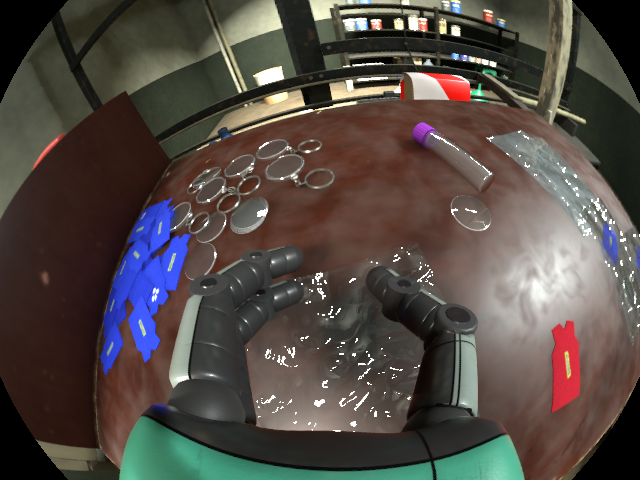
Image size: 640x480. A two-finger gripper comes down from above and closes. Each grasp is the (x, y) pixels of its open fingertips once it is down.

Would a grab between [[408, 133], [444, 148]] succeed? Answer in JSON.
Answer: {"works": true}

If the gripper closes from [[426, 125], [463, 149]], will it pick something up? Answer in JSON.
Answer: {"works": false, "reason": "misses"}

